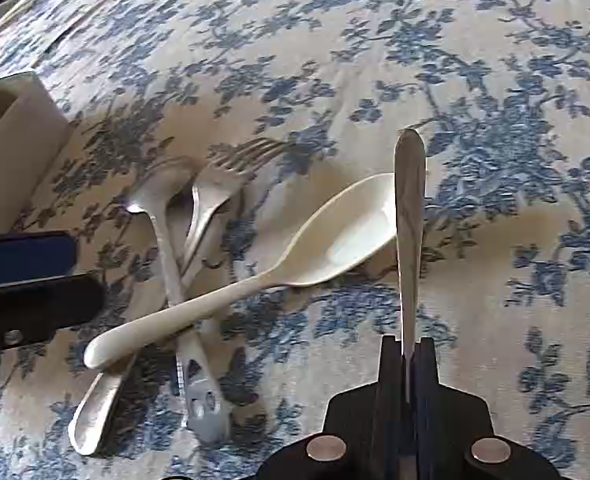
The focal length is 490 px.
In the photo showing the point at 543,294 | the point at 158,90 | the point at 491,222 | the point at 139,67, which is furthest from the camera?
the point at 139,67

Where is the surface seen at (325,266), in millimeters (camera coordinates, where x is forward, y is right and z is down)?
(191, 12, 10)

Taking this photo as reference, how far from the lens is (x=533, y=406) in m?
0.138

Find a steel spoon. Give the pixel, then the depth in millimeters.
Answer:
(410,207), 146 millimeters

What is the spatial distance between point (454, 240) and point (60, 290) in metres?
0.147

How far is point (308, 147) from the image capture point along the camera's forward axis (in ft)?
0.789

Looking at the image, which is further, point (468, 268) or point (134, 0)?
point (134, 0)

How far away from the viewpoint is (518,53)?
0.790 feet

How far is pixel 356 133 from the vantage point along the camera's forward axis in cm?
23.7

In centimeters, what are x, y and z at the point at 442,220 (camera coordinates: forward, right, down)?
(19.1, 6.0, -0.8)

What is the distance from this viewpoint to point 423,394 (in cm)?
9.5

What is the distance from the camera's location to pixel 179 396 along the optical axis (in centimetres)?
18.2

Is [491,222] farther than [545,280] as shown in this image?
Yes

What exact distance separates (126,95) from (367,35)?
0.179 meters

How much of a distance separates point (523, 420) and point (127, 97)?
323mm

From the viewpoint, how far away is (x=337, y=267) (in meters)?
0.188

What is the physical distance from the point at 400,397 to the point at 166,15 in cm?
42.1

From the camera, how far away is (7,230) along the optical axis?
285 mm
